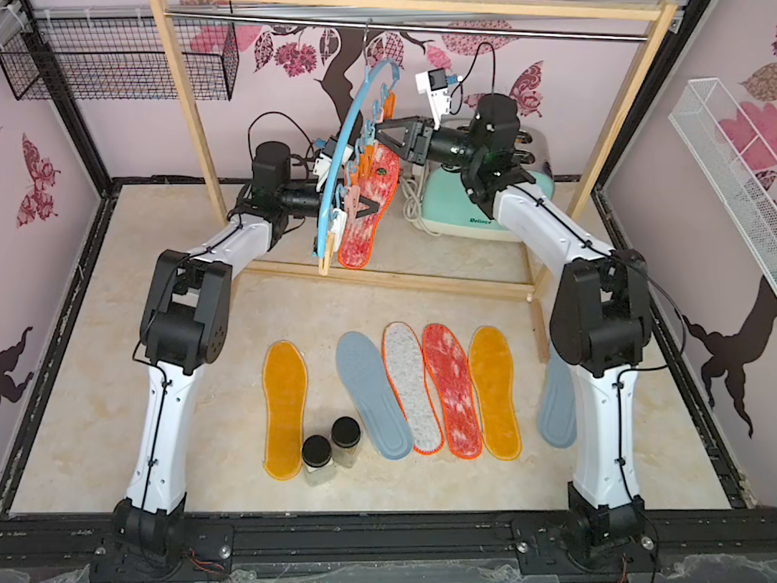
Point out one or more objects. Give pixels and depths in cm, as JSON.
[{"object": "orange rimmed grey insole", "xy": [401, 348], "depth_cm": 95.6}, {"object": "grey blue insole", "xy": [358, 356], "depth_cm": 95.4}]
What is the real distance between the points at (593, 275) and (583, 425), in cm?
20.6
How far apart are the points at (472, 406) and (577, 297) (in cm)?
38.7
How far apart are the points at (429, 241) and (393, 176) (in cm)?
29.0
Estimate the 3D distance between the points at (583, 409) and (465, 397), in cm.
27.6
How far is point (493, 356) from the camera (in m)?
0.953
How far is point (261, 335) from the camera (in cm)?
99.3
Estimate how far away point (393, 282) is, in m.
1.029
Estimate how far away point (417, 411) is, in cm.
88.4
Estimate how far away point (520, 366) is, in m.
0.935
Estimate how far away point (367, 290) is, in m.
1.046
